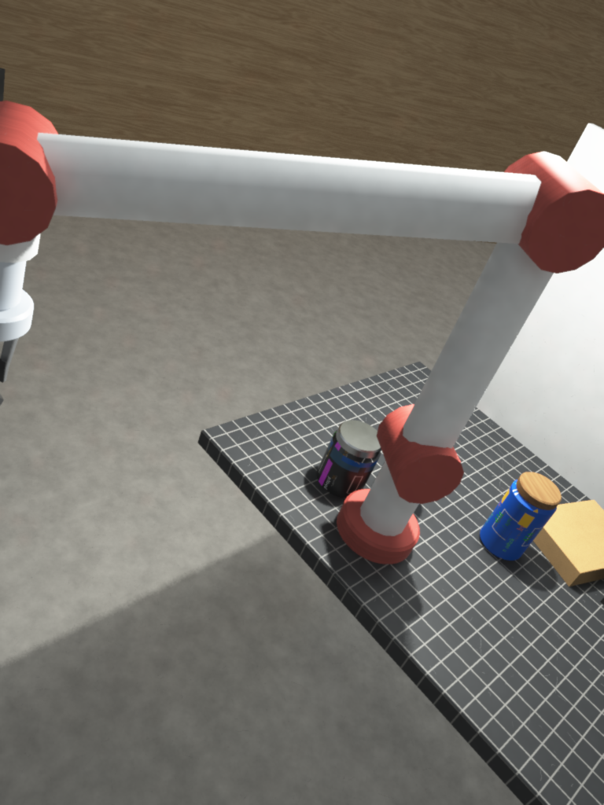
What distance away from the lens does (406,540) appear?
0.979m

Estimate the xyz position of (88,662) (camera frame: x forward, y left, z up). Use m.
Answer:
(1.730, 0.531, -0.646)

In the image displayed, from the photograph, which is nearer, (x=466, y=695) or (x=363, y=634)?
(x=466, y=695)

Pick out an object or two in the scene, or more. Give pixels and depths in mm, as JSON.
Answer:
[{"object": "jar", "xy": [520, 516], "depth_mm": 1010}]

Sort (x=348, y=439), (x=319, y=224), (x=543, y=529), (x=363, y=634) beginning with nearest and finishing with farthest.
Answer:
(x=319, y=224) → (x=348, y=439) → (x=543, y=529) → (x=363, y=634)

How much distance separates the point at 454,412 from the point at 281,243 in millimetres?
3335

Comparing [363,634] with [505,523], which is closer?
[505,523]

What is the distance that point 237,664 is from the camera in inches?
73.00

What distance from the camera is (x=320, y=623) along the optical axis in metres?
2.041

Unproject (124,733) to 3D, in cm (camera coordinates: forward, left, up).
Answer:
(162.6, 41.4, -77.3)

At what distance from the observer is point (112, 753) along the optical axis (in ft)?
5.193

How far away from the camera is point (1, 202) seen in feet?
1.882

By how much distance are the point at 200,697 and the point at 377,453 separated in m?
1.057

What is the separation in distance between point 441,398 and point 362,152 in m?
3.703

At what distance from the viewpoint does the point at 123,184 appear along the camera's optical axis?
1.961 feet

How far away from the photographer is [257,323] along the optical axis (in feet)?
10.655

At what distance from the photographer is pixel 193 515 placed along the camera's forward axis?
2.212 m

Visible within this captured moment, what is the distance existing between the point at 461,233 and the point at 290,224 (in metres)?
0.172
